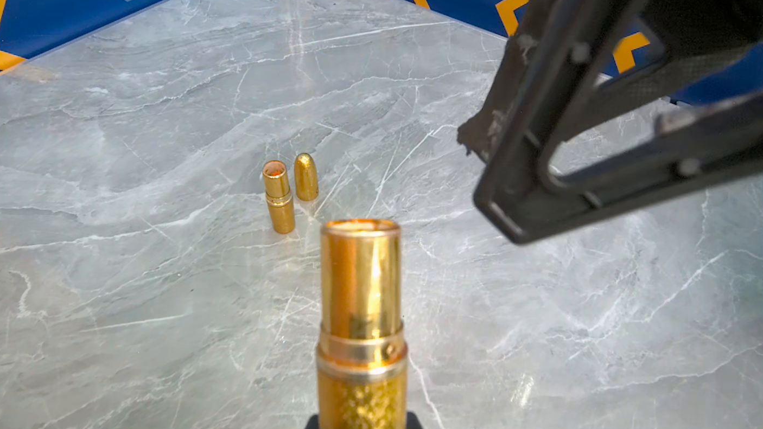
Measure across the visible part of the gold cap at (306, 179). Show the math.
Actual span: about 3.8 cm
Endpoints: (305, 153), (307, 200)
Span in pixels = sqrt((307 - 305)^2 + (200 - 153)^2) = 47 px
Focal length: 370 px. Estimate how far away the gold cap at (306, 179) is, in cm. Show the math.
Depth = focal length * actual span / span in pixels = 370 * 3.8 / 47 = 29.9 cm
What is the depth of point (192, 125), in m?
0.356
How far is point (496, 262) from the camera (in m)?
0.285
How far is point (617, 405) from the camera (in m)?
0.230
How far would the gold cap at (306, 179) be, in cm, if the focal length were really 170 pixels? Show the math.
Depth = focal length * actual span / span in pixels = 170 * 3.8 / 47 = 13.7 cm
